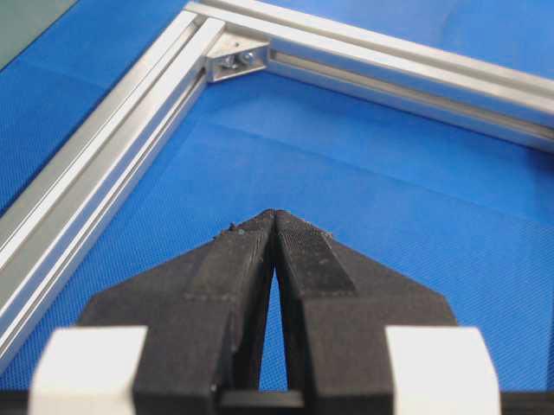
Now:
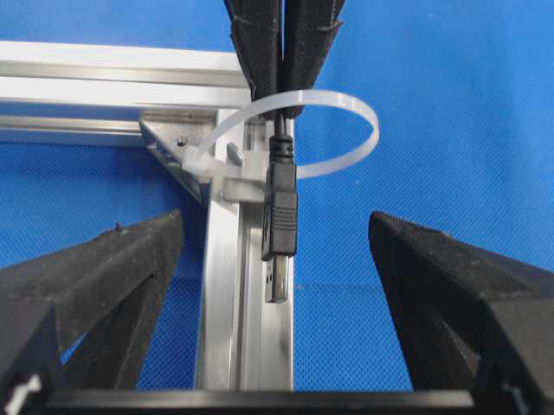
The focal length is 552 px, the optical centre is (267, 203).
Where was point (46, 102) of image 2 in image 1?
[513, 102]
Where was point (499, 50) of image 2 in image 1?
out of view
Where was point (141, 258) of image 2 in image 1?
on the gripper
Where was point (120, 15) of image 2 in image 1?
[523, 68]
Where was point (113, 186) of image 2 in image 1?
[529, 170]
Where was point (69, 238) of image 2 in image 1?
[502, 193]
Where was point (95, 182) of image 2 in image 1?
[517, 165]
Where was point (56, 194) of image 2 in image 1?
[491, 165]
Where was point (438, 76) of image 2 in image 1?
out of view
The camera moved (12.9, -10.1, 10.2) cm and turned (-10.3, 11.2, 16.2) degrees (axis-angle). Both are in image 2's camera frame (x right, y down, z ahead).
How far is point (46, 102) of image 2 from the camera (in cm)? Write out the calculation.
In image 1: (513, 102)
Lens distortion: small
Corrected for the turn = (513, 102) rotated by (10.3, -11.2, -16.2) degrees = (353, -46)
Disparity in x = 353 - 46 = 307 px
Pixels from centre = 353 - 267 = 86 px
Depth = (focal length · move right - pixels from centre · move ahead) / disparity = (552 · 12.9 - 86 · 10.2) / 307 = (7120.8 - 877.2) / 307 = 6243.6 / 307 = 20.3 cm
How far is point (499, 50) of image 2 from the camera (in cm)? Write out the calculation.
In image 1: out of view, so can't triangulate
Depth ≈ 26.9 cm
